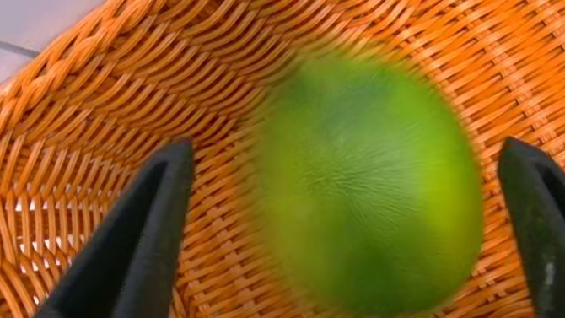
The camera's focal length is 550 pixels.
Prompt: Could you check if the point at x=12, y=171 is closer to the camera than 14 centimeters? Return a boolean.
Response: false

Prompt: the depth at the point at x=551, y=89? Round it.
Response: 21 centimeters

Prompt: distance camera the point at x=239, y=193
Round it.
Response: 26 centimeters

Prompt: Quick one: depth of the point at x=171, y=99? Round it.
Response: 24 centimeters

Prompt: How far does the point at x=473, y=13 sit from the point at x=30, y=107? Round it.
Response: 18 centimeters

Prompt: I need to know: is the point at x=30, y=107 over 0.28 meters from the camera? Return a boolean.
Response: false

